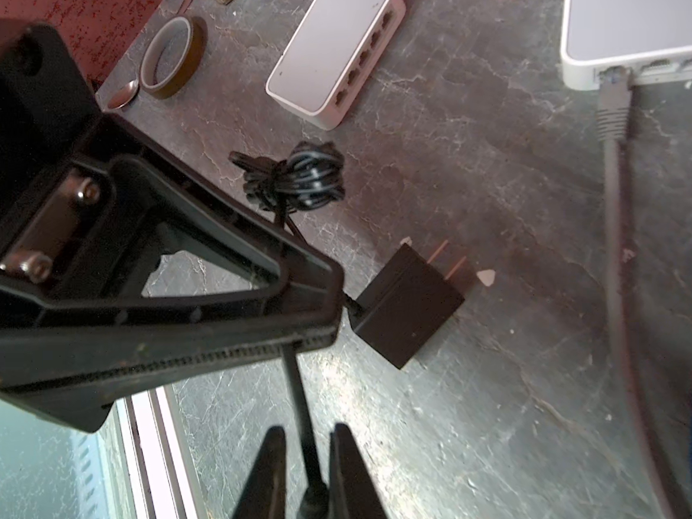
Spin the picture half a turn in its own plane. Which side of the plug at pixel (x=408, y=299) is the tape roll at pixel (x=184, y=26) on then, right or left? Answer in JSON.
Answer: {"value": "right"}
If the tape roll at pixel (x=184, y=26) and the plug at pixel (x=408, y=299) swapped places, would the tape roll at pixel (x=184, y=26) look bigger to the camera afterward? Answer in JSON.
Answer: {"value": "yes"}
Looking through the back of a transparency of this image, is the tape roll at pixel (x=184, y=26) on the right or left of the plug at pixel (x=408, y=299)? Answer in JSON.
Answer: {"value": "right"}
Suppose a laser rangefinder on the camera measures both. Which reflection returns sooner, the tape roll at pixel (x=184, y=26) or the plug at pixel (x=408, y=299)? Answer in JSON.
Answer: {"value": "the plug"}
